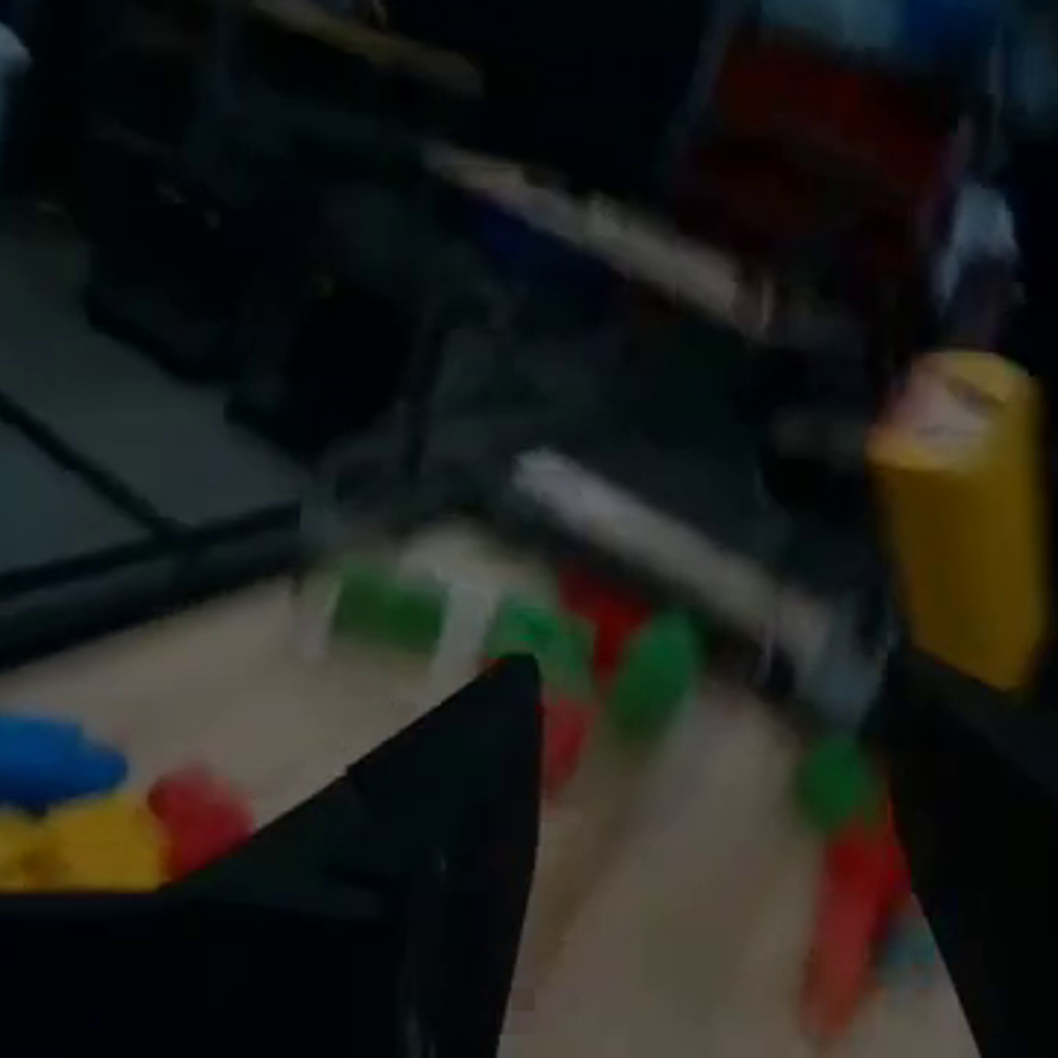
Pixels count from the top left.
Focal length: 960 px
1. In a depth image where larger numbers mean farther from the camera, which would have the larger value, the red block located at column 195, row 803 or the green block located at column 659, row 665?
The green block
2. If the green block located at column 659, row 665 were knocked directly away from the red block located at column 195, row 803, would it slide toward the left or right edge of the picture?
Right
3. In the camera view, does sliding the red block located at column 195, row 803 toward the green block located at column 659, row 665 mean moving it left or right?
Right
4. If a torch held at the camera lights two identical objects, which ends up lit more weakly, the green block located at column 659, row 665 or the red block located at column 195, row 803?
The green block
